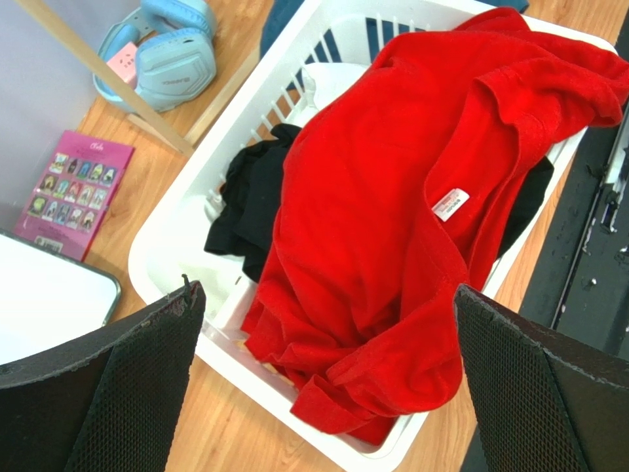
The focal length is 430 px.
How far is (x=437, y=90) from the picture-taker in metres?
0.362

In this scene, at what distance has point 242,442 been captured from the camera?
485 mm

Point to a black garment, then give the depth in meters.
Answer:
(250, 196), 0.429 meters

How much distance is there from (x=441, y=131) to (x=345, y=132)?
0.259 ft

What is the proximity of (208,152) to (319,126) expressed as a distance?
0.158 m

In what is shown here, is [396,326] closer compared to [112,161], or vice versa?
[396,326]

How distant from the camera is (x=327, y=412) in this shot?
1.001 feet

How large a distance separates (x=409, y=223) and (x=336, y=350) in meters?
0.111

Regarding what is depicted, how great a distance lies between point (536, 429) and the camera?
0.280 feet

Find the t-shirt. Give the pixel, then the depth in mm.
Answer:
(397, 196), 326 mm

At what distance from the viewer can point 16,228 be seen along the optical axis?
0.654 metres

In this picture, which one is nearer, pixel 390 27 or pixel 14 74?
pixel 390 27

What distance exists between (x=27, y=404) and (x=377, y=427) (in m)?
0.309

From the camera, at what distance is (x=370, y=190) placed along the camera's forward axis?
0.324 metres

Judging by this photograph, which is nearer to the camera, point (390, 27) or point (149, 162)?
point (390, 27)

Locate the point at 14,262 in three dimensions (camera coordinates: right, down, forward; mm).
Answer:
(-363, 32, 523)

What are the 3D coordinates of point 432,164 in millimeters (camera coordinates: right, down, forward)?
(91, -55, 327)

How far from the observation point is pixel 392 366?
26.2 centimetres

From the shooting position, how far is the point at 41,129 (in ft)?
2.142
